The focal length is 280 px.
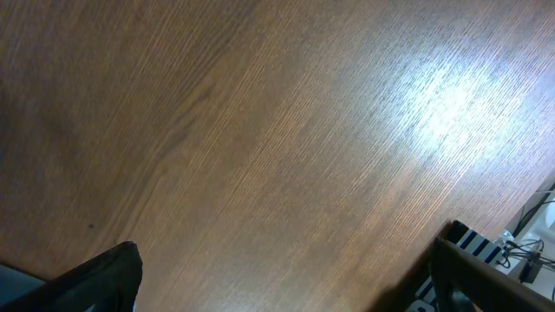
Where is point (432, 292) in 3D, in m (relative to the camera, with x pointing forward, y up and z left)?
(0.083, -0.041, -0.047)

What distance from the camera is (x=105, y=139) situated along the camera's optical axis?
11.25 inches

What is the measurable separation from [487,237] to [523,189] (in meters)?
0.07

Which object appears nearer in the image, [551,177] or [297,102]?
[297,102]

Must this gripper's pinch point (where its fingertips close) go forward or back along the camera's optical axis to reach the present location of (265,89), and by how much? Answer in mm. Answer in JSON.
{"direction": "forward", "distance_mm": 189}

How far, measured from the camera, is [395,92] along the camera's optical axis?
0.29m

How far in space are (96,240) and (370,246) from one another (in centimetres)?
31.5

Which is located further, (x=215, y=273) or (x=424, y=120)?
(x=215, y=273)

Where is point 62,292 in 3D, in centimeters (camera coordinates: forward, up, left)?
(6.4, -3.2, 4.9)

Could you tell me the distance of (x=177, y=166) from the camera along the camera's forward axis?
297mm

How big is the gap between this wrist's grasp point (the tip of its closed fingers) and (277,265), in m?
0.26

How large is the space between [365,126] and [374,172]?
0.05 metres

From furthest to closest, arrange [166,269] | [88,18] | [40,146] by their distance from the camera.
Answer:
[166,269] > [40,146] > [88,18]

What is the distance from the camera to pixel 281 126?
0.29 metres

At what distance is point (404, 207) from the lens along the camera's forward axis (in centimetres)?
32.6

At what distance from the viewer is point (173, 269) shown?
12.87 inches

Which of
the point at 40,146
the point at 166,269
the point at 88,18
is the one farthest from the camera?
the point at 166,269

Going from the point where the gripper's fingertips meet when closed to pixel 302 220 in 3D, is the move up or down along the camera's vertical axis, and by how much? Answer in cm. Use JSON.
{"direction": "down", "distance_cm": 4.0}

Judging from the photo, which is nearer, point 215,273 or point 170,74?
point 170,74

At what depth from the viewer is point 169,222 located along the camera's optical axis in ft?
1.02

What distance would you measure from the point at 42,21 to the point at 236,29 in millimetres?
177

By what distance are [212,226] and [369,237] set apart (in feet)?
0.60

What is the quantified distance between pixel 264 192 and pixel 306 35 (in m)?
0.17

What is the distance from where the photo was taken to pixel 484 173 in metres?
0.32

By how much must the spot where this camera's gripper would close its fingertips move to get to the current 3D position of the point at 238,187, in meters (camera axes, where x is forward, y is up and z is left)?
(0.213, -0.001, 0.040)

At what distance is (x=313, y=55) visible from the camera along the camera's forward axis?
0.28 meters

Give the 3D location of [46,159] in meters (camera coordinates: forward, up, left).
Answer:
(0.287, -0.004, 0.235)
